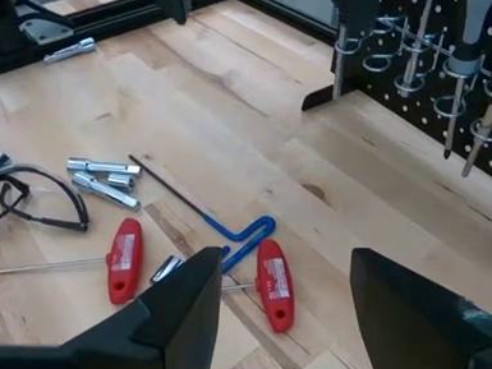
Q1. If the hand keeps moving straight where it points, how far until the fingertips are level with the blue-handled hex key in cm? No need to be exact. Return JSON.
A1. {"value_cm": 23}

